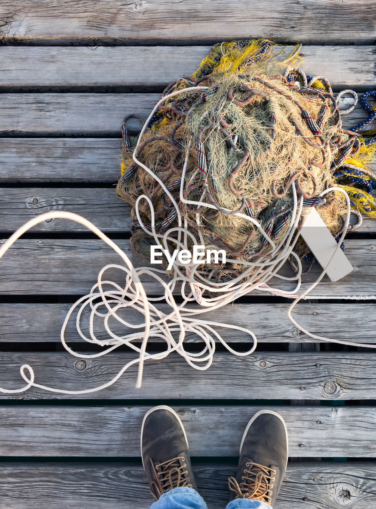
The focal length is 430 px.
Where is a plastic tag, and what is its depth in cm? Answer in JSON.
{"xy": [324, 246], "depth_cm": 94.4}
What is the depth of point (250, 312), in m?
0.982
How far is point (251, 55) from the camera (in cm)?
96.3
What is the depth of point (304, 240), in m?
0.949
